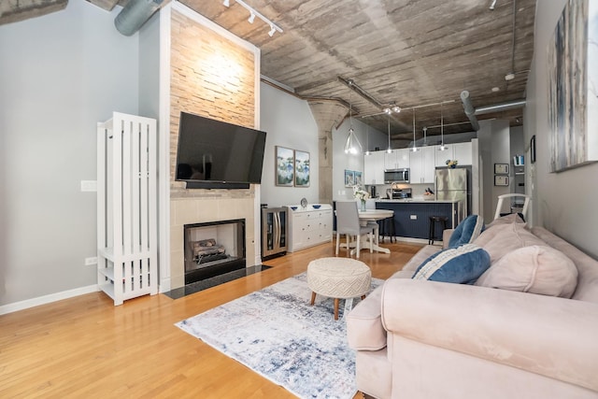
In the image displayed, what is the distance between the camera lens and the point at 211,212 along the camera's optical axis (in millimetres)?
3576

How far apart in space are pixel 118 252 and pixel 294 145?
390cm

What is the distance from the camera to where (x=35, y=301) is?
8.89ft

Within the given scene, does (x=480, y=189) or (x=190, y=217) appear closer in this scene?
(x=190, y=217)

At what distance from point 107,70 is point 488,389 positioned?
4.27 metres

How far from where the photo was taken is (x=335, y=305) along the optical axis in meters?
2.37

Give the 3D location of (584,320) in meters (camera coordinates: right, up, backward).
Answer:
(0.91, -0.38, -0.87)

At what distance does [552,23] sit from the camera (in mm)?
2297

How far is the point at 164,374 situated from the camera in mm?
1695

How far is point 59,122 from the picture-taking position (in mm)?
2854

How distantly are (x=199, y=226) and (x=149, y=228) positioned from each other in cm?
58

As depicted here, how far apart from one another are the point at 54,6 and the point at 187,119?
1595mm

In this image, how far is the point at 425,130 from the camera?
893 cm

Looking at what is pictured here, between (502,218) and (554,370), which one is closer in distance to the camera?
(554,370)

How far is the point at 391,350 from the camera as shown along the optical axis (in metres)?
1.21

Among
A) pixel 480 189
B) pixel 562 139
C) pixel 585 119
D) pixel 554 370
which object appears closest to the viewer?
pixel 554 370

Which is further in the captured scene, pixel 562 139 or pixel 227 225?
pixel 227 225

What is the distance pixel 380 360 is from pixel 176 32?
12.3 feet

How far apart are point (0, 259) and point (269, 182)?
3588mm

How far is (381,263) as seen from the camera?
435cm

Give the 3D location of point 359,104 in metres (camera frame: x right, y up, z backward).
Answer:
(1.42, 2.25, -6.47)

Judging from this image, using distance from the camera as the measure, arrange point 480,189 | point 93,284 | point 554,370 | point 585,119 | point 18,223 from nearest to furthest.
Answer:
1. point 554,370
2. point 585,119
3. point 18,223
4. point 93,284
5. point 480,189

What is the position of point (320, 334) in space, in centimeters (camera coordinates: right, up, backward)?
(17, -106, -216)
